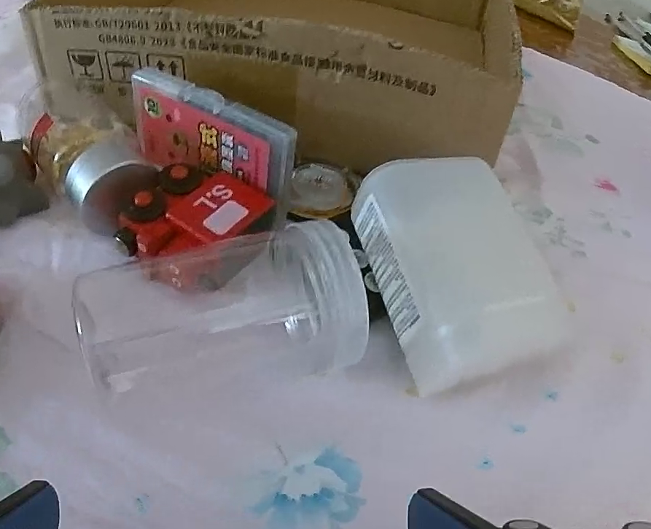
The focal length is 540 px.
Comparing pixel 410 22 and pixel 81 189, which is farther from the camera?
pixel 410 22

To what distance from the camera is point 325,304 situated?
0.173 metres

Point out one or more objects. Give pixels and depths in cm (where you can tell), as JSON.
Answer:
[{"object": "pink floral cloth", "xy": [327, 419], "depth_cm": 19.0}, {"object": "pink card case", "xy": [218, 127], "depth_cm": 22.2}, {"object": "white plastic container", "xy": [458, 273], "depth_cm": 18.9}, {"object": "clear plastic jar", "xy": [218, 317]}, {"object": "silver tin", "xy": [101, 182], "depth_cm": 20.6}, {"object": "red toy vehicle", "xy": [196, 222], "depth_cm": 20.9}]

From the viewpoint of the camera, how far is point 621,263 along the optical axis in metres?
0.275

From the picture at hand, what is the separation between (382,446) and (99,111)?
0.755 feet

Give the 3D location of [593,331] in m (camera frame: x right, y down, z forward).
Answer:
(0.131, 0.026, 0.238)

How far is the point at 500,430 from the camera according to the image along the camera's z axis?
0.197 meters

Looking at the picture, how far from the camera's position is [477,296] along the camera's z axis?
7.35 inches

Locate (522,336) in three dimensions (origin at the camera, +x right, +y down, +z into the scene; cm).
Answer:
(7.2, 2.4, 18.8)

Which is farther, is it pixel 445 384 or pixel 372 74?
pixel 372 74

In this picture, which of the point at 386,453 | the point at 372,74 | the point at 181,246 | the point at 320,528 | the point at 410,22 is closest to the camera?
the point at 320,528

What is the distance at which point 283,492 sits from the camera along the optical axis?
17.0cm

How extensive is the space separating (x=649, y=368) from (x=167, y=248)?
0.230 meters

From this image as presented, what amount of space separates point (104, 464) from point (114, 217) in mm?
105

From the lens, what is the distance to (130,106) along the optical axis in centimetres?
27.3

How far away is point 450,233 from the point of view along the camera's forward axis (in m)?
0.196

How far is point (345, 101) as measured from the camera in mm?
244
